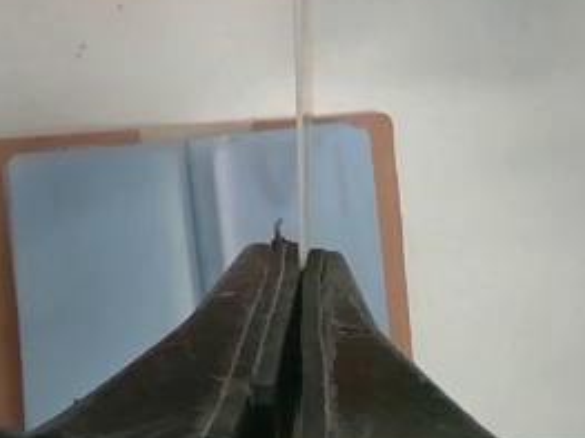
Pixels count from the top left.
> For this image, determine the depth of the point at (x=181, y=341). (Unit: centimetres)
10.2 centimetres
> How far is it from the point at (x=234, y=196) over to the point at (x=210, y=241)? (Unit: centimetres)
1.7 centimetres
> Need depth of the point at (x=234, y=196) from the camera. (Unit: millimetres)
302 millimetres
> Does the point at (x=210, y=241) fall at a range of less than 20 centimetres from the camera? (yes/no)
no
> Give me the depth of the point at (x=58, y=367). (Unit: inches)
10.4 inches
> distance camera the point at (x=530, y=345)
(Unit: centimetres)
39.5 centimetres
